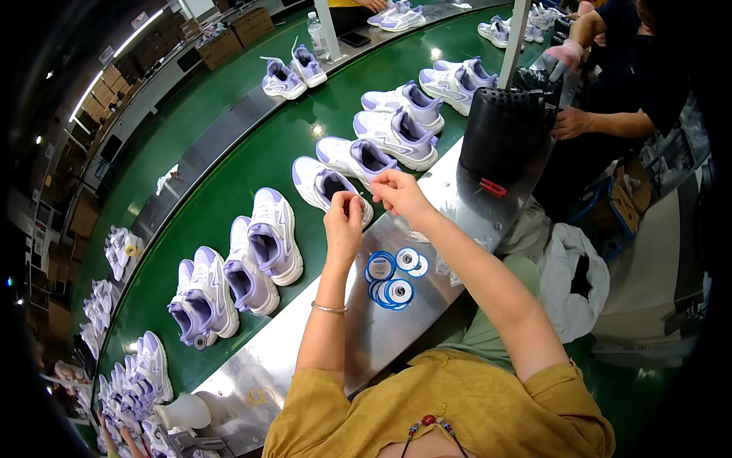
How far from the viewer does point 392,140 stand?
52.8 centimetres

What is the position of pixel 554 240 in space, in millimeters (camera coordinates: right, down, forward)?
(950, 109, 854)

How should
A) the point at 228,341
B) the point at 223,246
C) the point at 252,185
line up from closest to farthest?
the point at 228,341 → the point at 223,246 → the point at 252,185

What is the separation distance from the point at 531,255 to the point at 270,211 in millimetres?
1149

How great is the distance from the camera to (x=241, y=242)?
0.489 meters

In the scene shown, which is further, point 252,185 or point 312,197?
point 252,185

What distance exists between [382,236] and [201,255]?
48.8 cm

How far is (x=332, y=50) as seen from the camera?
0.744m

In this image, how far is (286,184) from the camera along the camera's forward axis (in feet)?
2.066

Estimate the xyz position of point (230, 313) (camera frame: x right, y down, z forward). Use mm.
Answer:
(-323, 234, 478)

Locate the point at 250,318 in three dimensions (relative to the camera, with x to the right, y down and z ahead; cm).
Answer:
(-27.3, 24.8, 49.1)

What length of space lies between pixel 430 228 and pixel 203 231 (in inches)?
25.96

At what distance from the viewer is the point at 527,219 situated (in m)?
0.887

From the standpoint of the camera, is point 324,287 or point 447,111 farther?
point 447,111

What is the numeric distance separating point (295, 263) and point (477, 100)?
20.19 inches

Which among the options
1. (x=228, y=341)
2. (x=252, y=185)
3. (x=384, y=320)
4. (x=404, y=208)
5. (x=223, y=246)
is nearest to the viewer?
(x=404, y=208)

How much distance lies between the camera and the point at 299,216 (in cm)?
57.7

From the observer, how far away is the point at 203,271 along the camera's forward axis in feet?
1.600

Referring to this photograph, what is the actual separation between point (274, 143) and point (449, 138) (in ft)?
1.735

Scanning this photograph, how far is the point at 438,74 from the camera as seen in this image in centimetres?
60.9

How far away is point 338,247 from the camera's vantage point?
359 mm

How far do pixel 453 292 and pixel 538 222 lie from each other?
856 millimetres
